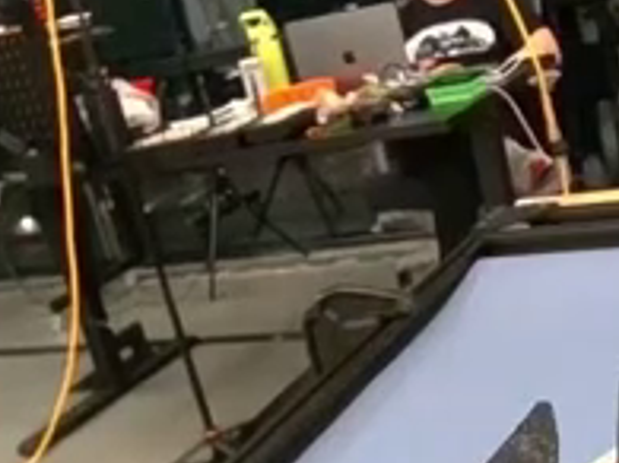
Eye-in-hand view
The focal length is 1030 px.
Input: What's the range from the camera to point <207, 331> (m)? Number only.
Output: 3.54
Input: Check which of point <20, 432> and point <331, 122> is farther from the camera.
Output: point <20, 432>
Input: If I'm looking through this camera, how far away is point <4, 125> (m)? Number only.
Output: 2.47
